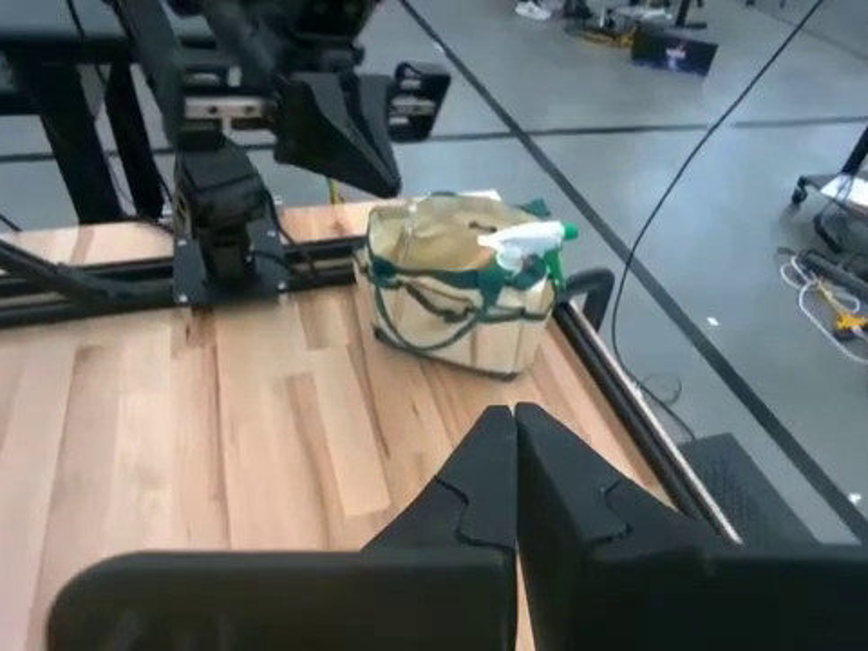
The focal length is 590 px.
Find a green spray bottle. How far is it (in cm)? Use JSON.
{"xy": [534, 239], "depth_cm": 55.6}
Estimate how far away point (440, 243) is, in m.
0.574
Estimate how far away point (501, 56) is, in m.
3.981
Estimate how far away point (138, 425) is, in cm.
54.4
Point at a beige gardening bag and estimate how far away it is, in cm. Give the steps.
Position in the image: (458, 292)
Edges: (361, 250), (554, 305)
Apparent span = sqrt((554 - 361)**2 + (305 - 250)**2) = 201 px
Physical span ~ 19.3 cm
Distance from the camera = focal length * physical span / apparent span = 590 * 19.3 / 201 = 56.7 cm
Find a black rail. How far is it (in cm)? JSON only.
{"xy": [642, 434], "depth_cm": 58.8}
